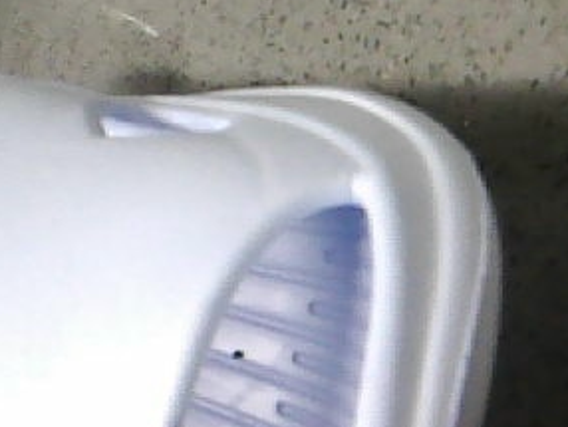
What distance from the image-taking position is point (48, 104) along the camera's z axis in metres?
0.169

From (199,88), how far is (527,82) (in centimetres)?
13.4

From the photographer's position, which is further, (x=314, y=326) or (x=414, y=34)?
(x=414, y=34)

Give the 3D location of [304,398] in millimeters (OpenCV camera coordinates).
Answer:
(3, 28, 148)

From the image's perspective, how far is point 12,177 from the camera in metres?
0.155

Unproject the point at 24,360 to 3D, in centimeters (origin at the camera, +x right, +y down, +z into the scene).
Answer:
(-3.5, 2.0, 13.7)

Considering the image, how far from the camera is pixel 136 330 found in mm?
129

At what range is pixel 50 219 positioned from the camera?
0.145 metres

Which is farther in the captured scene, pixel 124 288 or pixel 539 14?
pixel 539 14

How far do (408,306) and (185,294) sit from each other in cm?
3.4

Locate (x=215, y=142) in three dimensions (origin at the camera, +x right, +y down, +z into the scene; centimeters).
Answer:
(-1.0, -1.0, 14.1)

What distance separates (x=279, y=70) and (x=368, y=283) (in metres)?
0.132

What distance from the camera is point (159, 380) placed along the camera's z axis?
0.124 metres

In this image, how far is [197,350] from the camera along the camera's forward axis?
0.125m

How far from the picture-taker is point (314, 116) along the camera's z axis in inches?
5.58

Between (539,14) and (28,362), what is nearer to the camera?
(28,362)

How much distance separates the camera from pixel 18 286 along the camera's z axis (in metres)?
0.143

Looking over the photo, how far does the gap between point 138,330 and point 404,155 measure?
0.135 ft

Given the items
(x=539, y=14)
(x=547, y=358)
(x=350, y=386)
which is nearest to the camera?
(x=350, y=386)

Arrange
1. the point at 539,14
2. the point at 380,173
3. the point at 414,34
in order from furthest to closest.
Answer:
1. the point at 414,34
2. the point at 539,14
3. the point at 380,173

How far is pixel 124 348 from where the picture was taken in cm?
12.9
